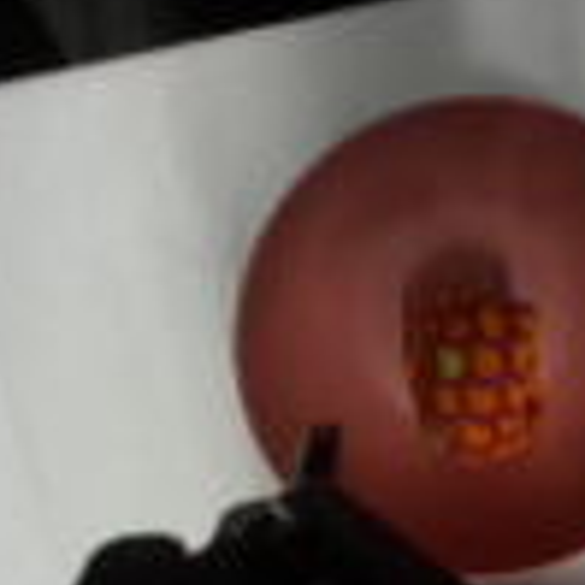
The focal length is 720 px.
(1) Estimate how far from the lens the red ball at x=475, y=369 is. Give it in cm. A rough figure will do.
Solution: I'd say 26 centimeters.
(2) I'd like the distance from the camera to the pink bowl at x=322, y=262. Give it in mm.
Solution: The pink bowl at x=322, y=262 sits about 294 millimeters away.
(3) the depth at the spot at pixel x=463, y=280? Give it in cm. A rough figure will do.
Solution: About 30 centimeters.
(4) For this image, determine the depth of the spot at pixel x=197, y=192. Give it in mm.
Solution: Maybe 317 millimeters.
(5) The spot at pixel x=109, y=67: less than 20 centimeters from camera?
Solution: No.
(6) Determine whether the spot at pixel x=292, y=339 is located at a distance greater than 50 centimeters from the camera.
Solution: No.
